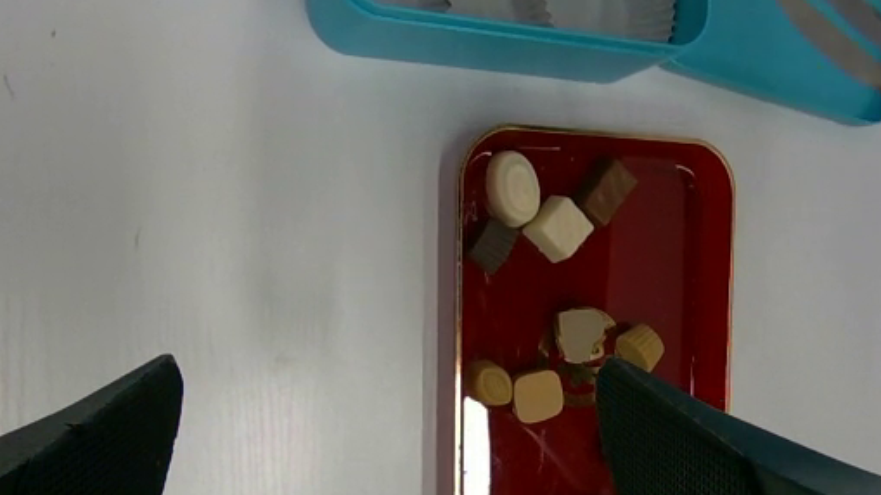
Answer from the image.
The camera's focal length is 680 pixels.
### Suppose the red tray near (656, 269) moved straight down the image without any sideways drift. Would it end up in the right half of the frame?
Yes.

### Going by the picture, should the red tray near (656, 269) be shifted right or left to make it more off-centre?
Right.

